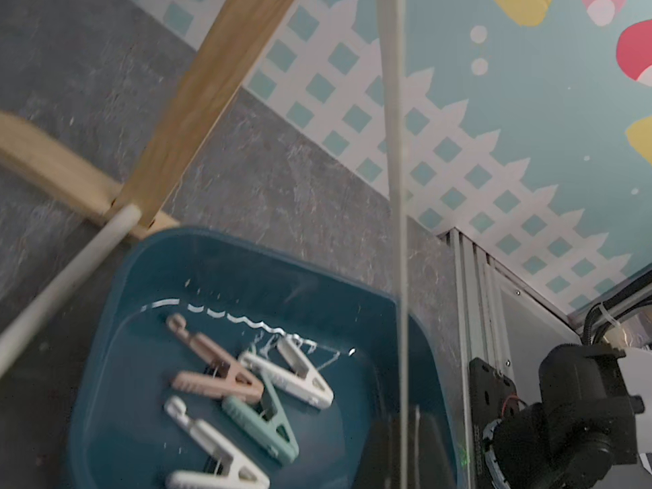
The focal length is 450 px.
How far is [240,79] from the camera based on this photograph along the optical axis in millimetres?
265

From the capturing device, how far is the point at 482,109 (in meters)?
0.544

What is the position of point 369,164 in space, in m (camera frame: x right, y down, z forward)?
(0.065, -0.109, 0.631)

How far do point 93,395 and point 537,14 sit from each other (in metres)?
0.515

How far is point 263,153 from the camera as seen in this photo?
0.502 metres

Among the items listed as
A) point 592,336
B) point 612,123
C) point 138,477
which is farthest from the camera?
point 592,336

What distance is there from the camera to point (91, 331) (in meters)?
0.309

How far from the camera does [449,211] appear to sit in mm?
653

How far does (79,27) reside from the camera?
44.3 centimetres

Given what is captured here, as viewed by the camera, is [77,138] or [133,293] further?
[77,138]

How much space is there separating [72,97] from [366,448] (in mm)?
404

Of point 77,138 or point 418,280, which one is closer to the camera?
point 77,138

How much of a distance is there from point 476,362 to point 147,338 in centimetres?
34.4

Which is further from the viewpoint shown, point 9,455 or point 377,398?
point 377,398

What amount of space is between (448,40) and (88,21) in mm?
374

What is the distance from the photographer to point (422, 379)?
374mm

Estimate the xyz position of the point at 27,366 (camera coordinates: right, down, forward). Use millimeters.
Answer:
(-156, 58, 280)

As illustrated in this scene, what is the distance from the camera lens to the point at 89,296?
319 millimetres

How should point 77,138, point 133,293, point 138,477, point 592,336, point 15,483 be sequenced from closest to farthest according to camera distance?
point 15,483, point 138,477, point 133,293, point 77,138, point 592,336

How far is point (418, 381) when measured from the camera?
1.238 feet

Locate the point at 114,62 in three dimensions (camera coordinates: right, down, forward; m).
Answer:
(-0.193, -0.163, 0.444)

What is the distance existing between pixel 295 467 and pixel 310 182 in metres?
0.282

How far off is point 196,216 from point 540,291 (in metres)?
0.567
